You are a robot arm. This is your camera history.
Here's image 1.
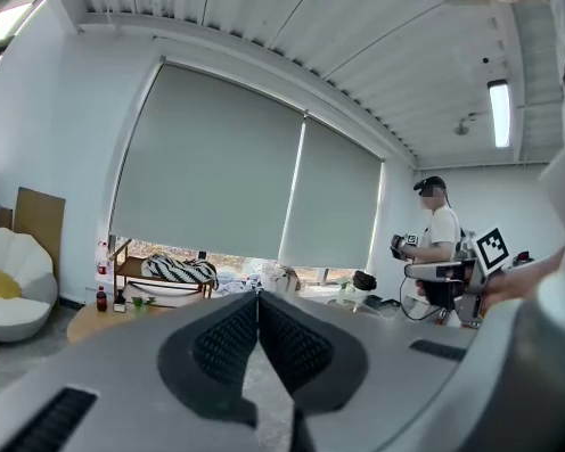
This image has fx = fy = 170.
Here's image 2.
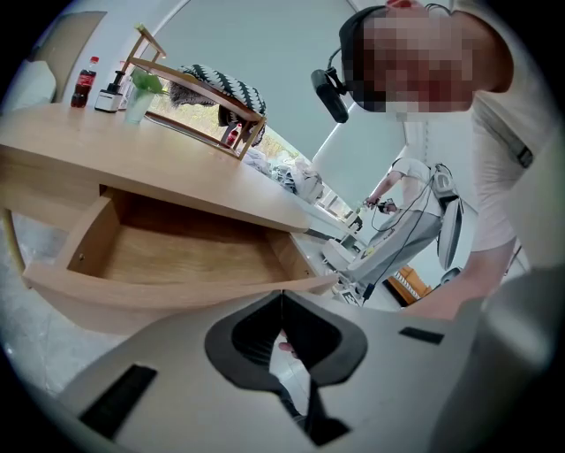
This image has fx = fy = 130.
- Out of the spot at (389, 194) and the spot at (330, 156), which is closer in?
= spot at (330, 156)
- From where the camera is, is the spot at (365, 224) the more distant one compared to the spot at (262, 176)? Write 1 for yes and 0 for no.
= 1
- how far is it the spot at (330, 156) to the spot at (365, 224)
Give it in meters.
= 1.72
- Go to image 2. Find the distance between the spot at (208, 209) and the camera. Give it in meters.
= 0.17
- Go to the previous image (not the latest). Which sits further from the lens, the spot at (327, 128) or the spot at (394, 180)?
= spot at (394, 180)
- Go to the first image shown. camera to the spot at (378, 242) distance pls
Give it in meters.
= 2.73
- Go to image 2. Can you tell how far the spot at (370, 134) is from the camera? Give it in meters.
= 1.40
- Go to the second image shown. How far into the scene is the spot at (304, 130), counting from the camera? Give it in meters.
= 1.09
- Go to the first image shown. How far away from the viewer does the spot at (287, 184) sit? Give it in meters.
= 1.87
